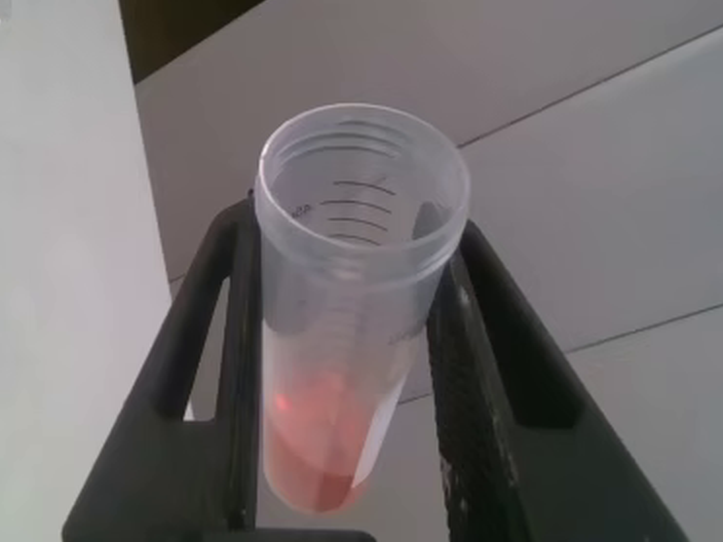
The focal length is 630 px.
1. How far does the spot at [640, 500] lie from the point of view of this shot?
74 mm
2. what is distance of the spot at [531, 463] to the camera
77 mm
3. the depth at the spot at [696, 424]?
828 mm
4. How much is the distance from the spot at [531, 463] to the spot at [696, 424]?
861 mm
